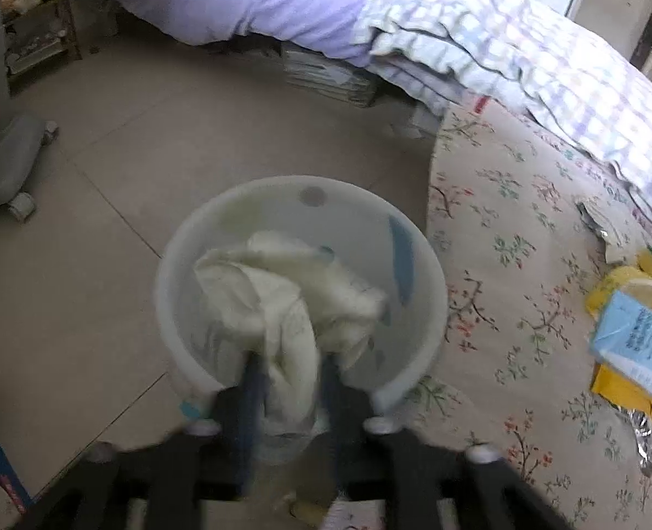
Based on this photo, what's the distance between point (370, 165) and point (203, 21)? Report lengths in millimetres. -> The real-world distance between point (370, 165) and point (203, 21) is approximately 608 millimetres.
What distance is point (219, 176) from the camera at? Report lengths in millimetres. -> From the viewpoint of this photo, point (219, 176) is 654 millimetres away.
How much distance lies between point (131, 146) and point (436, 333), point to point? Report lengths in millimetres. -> distance from point (131, 146) to point (436, 333) is roughly 777 millimetres
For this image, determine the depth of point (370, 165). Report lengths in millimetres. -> The estimated depth of point (370, 165) from the camera is 755 millimetres.
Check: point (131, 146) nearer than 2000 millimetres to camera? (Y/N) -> Y
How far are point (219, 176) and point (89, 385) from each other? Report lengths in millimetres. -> The distance separating point (219, 176) and point (89, 385) is roughly 470 millimetres.
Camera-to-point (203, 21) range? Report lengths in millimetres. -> Measured from the camera, point (203, 21) is 697 millimetres away.
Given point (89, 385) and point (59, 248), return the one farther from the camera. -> Looking at point (89, 385) and point (59, 248), the one further back is point (59, 248).
